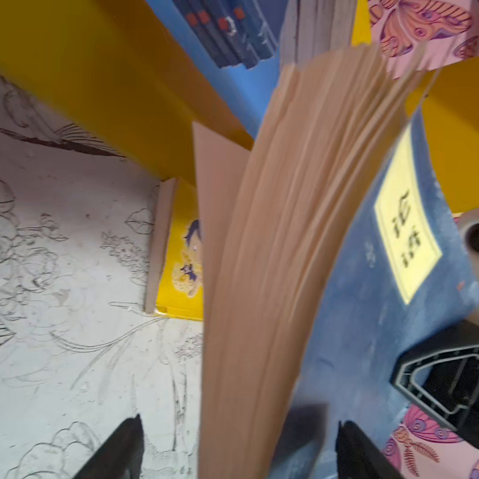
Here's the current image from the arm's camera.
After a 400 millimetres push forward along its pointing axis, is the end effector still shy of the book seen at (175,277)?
No.
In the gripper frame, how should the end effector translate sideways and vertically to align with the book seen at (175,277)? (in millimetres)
67 millimetres left; 77 millimetres down.
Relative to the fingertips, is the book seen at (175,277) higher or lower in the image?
Higher.
